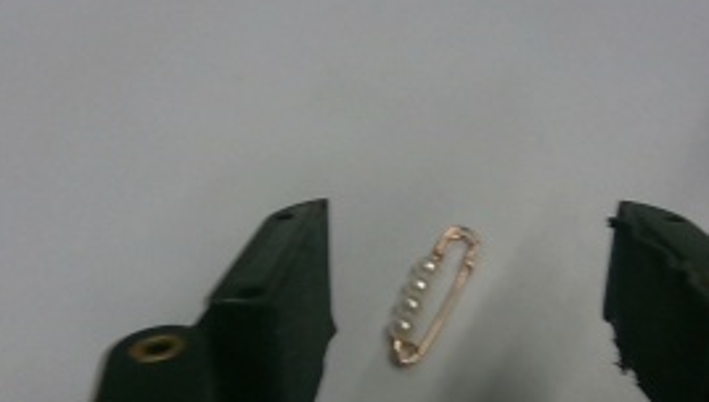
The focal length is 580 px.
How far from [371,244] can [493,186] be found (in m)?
0.038

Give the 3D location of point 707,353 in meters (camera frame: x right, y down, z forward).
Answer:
(0.044, 0.019, 0.067)

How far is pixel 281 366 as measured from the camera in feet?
0.245

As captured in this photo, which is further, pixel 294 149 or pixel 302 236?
pixel 294 149

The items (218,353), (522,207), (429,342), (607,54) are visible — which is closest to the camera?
(218,353)

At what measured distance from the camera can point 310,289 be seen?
0.290ft

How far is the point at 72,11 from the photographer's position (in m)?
0.202

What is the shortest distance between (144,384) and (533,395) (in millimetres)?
86

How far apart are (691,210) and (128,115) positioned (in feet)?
0.525

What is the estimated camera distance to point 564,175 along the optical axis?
155 millimetres

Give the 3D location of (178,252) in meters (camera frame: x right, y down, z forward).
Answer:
(-0.042, 0.013, 0.145)

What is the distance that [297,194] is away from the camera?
154mm

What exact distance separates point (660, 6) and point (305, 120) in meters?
0.136

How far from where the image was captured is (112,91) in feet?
0.588

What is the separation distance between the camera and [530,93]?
17.4 cm

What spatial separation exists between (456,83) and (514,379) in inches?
3.71

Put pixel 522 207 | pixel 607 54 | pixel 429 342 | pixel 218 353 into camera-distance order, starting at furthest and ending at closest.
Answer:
pixel 607 54 > pixel 522 207 > pixel 429 342 > pixel 218 353

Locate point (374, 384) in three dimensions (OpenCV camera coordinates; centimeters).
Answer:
(0.4, 4.0, 12.2)

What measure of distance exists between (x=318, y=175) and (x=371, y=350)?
0.170 feet

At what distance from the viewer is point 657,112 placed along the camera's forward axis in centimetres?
16.8

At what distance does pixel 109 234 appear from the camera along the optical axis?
148 mm

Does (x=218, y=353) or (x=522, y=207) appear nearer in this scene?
(x=218, y=353)

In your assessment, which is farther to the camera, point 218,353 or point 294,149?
point 294,149
